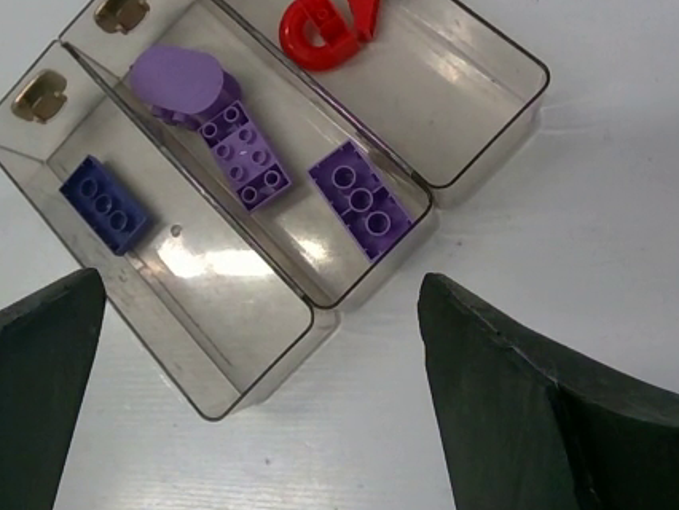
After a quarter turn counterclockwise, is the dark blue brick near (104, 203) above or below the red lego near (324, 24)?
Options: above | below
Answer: below
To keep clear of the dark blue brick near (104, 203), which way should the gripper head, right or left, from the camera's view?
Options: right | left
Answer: right
